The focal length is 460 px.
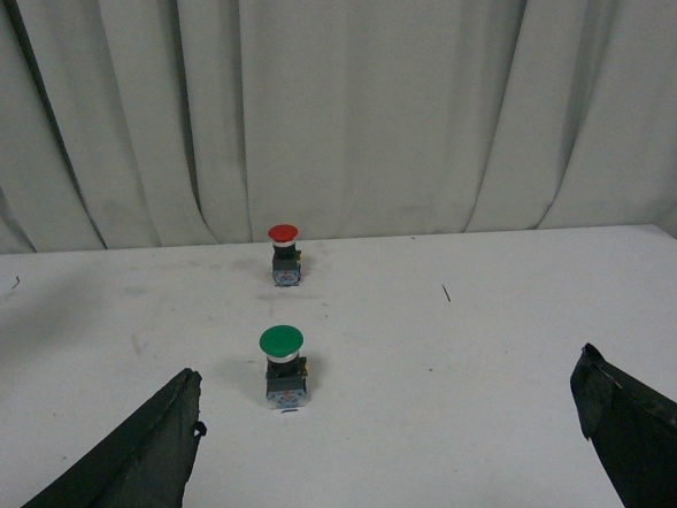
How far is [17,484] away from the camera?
1.186 ft

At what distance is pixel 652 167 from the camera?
0.67 m

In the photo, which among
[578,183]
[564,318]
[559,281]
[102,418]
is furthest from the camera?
[578,183]

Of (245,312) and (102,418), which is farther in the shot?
(245,312)

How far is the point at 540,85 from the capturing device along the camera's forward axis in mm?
582

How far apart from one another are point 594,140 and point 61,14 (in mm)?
686

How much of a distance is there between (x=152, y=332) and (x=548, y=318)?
46.6 centimetres

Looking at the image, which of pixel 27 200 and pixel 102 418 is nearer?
pixel 102 418

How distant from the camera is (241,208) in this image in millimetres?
675

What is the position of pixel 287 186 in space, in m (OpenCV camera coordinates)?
(-0.072, -0.095, 0.653)

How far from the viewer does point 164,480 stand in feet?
0.27

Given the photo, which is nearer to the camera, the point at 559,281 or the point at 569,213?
the point at 559,281

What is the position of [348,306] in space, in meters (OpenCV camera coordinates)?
(0.013, 0.065, 0.565)

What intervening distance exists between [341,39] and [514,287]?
374 mm

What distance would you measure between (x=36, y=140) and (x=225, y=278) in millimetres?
308

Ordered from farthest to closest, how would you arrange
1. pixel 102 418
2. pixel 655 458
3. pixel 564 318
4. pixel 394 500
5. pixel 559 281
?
pixel 559 281 → pixel 564 318 → pixel 102 418 → pixel 394 500 → pixel 655 458

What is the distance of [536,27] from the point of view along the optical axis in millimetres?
540

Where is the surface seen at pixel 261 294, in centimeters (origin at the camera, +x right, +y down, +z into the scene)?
(-10.0, 5.3, 59.1)

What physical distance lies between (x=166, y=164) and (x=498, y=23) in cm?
45.2

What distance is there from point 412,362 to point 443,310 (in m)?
0.10

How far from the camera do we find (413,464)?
0.37 metres

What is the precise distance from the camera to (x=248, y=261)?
2.183 feet

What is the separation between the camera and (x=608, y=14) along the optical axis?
1.822ft
